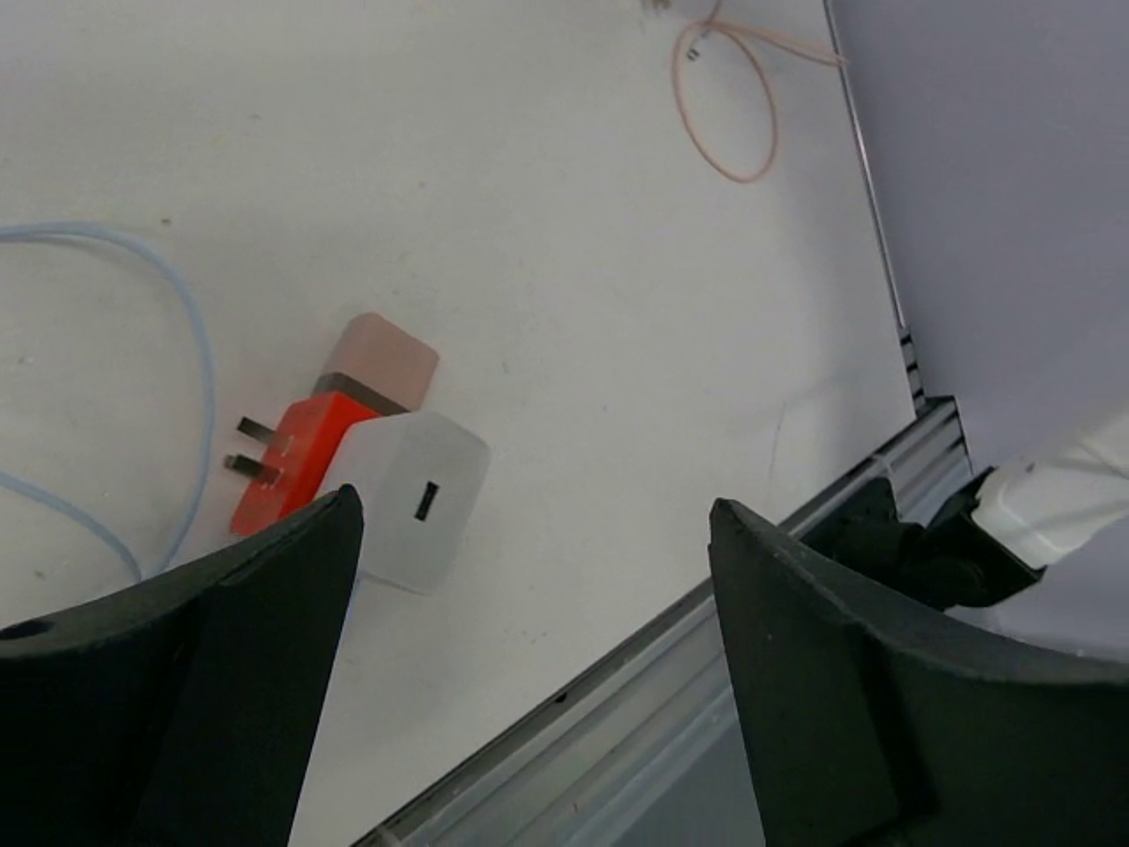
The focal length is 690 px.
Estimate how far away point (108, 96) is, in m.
0.27
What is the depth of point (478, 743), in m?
0.35
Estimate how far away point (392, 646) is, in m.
0.33
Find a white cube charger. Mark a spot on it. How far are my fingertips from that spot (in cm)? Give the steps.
Where the fingertips would meet: pixel (534, 510), depth: about 14.9 cm
White cube charger: pixel (413, 466), depth: about 21.5 cm
Ahead = object depth - fingertip depth = 21.5 - 14.9 = 6.6 cm
Right of the fingertips: about -4.0 cm
Down from the fingertips: about -0.6 cm
Total distance = sqrt(ahead^2 + right^2 + down^2) = sqrt(6.6^2 + (-4.0)^2 + (-0.6)^2) = 7.7 cm
